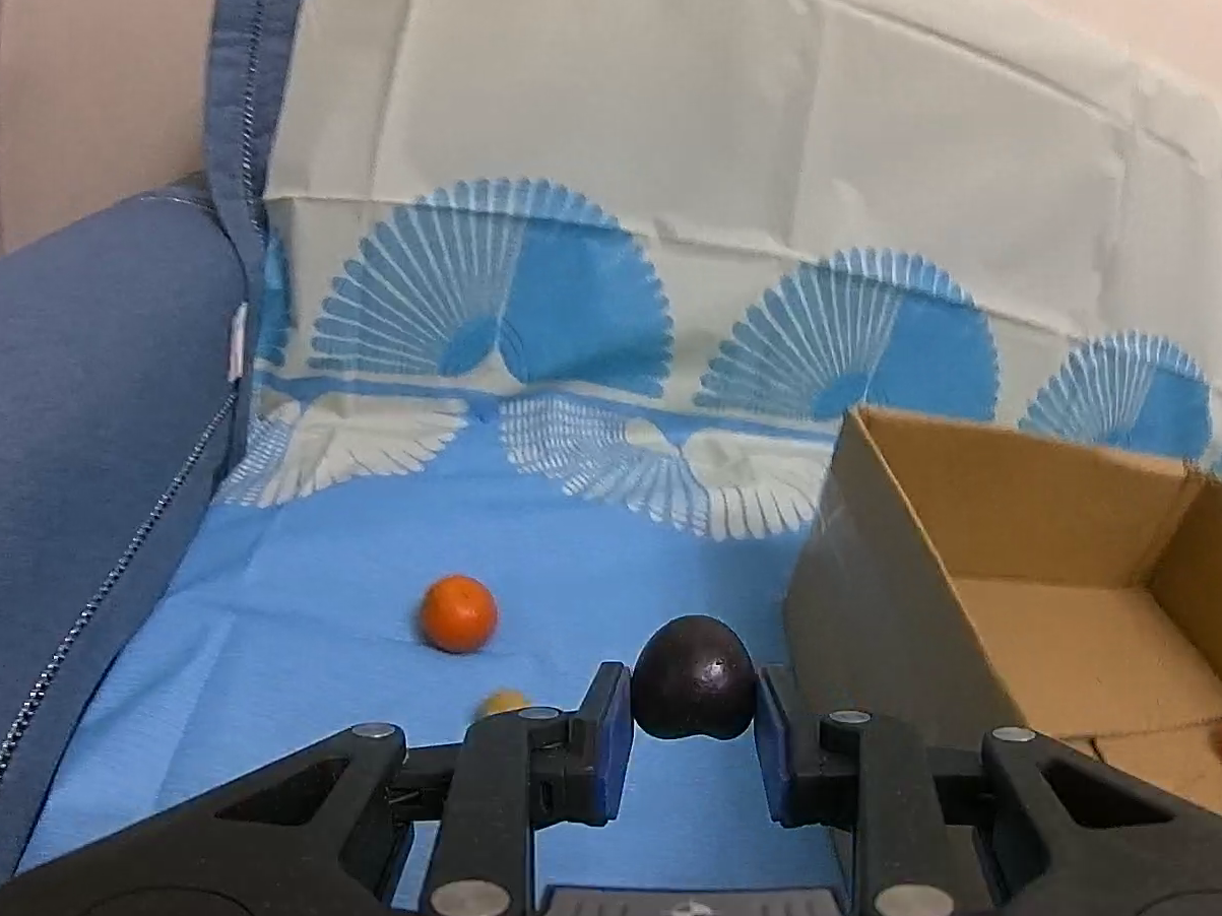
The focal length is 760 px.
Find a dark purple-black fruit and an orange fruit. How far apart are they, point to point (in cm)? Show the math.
Dark purple-black fruit: pixel (693, 683), depth ≈ 13.9 cm
Orange fruit: pixel (455, 610), depth ≈ 35.6 cm
Offset across the image ≈ 11.9 cm
Depth offset = 35.6 - 13.9 = 21.7 cm
Distance = √(offset across the image² + depth offset²) = √(11.9² + 21.7²) = 24.7 cm
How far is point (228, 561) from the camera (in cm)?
37.5
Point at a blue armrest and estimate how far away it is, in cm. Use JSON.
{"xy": [71, 400], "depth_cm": 26.7}
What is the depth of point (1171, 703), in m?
0.381
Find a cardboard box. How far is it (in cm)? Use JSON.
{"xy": [980, 579], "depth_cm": 46.0}
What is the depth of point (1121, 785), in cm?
7.6
